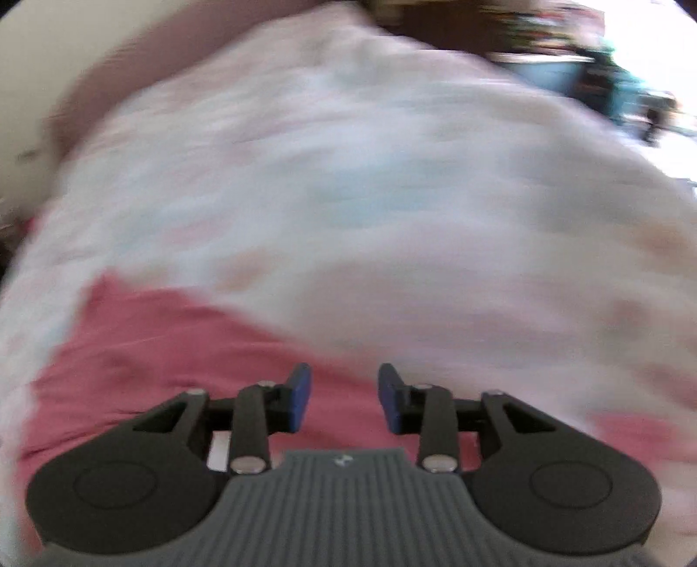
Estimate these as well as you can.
Query: How do the spot at pixel 320,45 and the spot at pixel 526,139 compare, which is closer to the camera?
Result: the spot at pixel 526,139
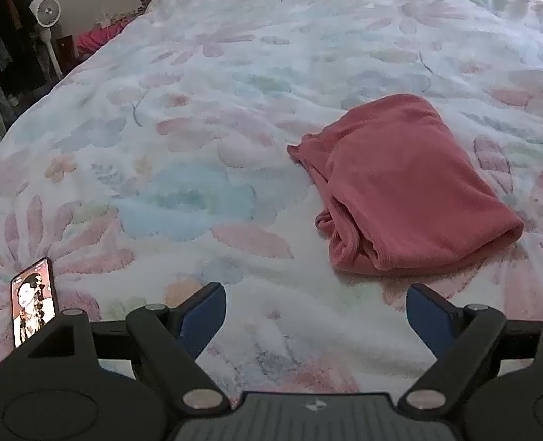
Query: How do the spot at pixel 493,181 and the spot at pixel 15,79 compare, which is closer to the camera?
Result: the spot at pixel 493,181
